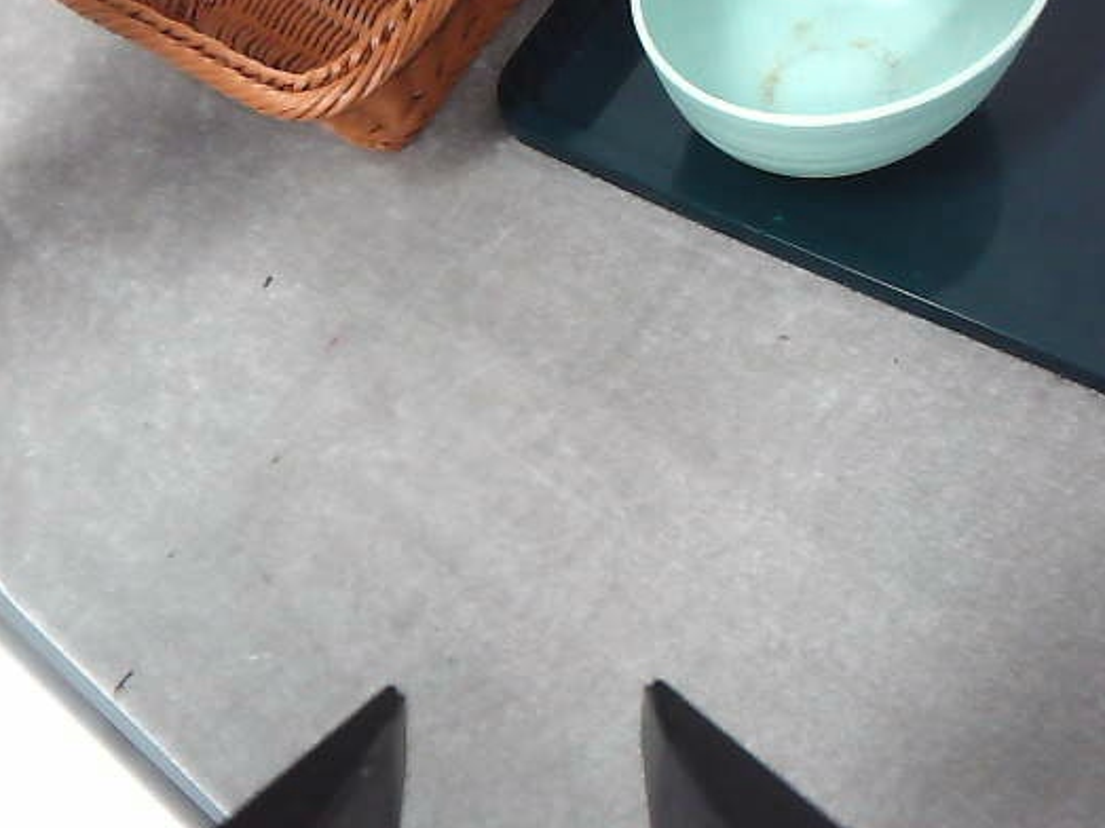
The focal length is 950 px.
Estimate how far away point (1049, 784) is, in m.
0.243
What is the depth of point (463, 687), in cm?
29.4
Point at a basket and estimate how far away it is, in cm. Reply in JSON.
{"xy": [364, 58], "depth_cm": 31.4}
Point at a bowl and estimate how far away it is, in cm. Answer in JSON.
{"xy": [810, 79], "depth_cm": 32.9}
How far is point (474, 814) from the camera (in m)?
0.280
